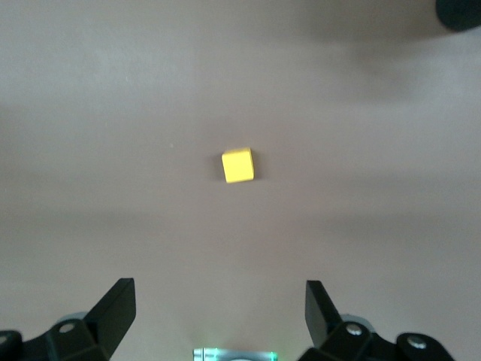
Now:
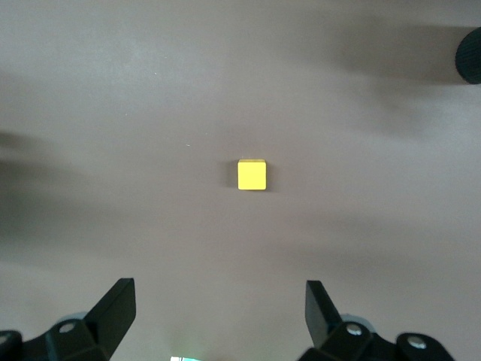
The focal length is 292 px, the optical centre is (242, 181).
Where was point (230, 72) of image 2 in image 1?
[200, 64]
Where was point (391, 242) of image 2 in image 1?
[392, 212]
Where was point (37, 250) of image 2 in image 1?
[49, 267]
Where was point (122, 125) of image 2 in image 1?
[104, 136]
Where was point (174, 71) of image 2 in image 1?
[144, 72]
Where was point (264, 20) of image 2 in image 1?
[225, 4]
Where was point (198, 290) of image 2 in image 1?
[207, 284]
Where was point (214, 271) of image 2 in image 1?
[219, 264]
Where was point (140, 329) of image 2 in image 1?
[159, 327]
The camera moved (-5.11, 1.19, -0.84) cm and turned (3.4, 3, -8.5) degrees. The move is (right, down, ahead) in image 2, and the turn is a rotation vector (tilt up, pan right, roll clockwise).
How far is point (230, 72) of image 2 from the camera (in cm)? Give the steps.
Same point in image 1: (200, 64)
Lens distortion: small
Without the rotation = (200, 64) rotated by (-3.4, -3, 8.5) degrees = (202, 77)
Disparity in x = 202 - 230 = -28 px
Pixels from centre = 202 - 242 = -40 px
Depth = (focal length · move right - pixels from centre · move ahead) / disparity = (292 · (-5.11) - (-40) · (-0.84)) / (-28) = (-1492.12 - 33.6) / (-28) = -1525.72 / (-28) = 54.5 cm
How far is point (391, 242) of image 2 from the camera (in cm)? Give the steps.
Same point in image 1: (392, 212)
Lens distortion: small
Without the rotation = (392, 212) rotated by (-3.4, -3, 8.5) degrees = (367, 249)
Disparity in x = 367 - 391 = -24 px
Pixels from centre = 367 - 242 = 125 px
Depth = (focal length · move right - pixels from centre · move ahead) / disparity = (292 · (-5.11) - 125 · (-0.84)) / (-24) = (-1492.12 - (-105)) / (-24) = -1387.12 / (-24) = 57.8 cm
